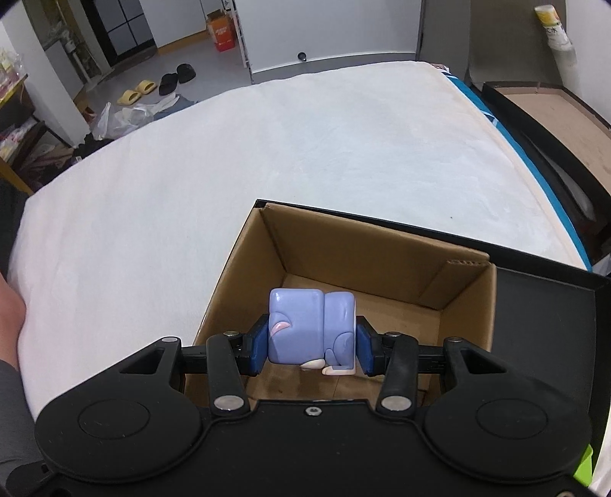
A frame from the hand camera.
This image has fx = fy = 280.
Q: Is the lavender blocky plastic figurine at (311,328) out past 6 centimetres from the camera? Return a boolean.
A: True
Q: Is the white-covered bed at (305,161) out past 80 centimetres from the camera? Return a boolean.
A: False
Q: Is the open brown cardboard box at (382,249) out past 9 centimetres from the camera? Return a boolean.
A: True
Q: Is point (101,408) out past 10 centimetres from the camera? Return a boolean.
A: False
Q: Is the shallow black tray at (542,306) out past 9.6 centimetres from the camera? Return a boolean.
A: True
